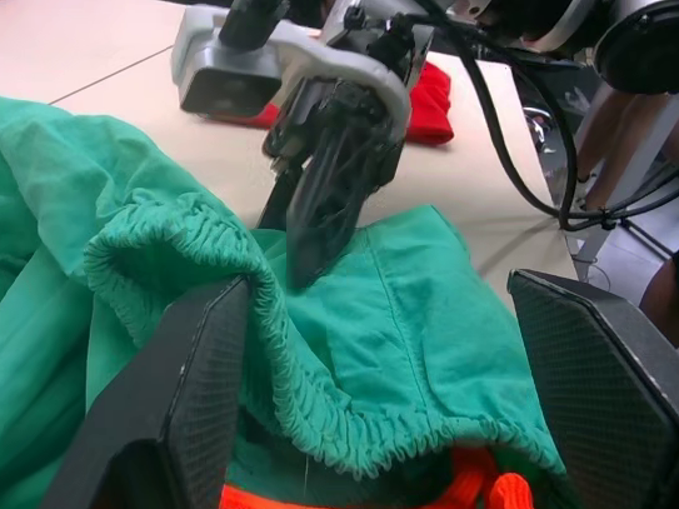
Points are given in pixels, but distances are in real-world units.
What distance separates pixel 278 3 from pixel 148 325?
0.14 meters

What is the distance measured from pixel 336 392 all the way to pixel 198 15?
164 mm

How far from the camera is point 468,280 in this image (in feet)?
0.60

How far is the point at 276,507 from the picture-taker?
0.12 metres

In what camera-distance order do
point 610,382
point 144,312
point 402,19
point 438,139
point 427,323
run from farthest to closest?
point 438,139 → point 402,19 → point 427,323 → point 144,312 → point 610,382

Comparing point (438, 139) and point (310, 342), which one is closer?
point (310, 342)

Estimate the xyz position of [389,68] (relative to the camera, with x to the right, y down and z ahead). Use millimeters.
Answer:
(23, -89, 231)

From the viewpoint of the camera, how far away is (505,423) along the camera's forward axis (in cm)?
12.6

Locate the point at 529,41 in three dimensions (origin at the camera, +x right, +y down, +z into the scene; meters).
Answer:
(0.107, -0.120, 0.275)

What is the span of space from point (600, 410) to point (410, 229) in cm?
14.3

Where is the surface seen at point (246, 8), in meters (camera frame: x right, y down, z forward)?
(-0.036, -0.095, 0.183)

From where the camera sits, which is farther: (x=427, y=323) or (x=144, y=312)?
(x=427, y=323)

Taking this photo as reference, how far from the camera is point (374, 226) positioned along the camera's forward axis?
8.56 inches

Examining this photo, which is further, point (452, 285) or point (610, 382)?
point (452, 285)

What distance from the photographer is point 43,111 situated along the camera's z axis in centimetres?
15.8

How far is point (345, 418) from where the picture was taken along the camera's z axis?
0.404 feet

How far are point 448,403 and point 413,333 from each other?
0.03m

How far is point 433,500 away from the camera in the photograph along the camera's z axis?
0.14 m

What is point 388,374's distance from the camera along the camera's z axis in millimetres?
143

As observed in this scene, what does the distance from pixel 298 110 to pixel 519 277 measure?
0.16m

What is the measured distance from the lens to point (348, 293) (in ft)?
0.61

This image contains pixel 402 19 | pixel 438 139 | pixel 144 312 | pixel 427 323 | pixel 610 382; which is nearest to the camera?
pixel 610 382

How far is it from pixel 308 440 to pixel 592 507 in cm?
5.8
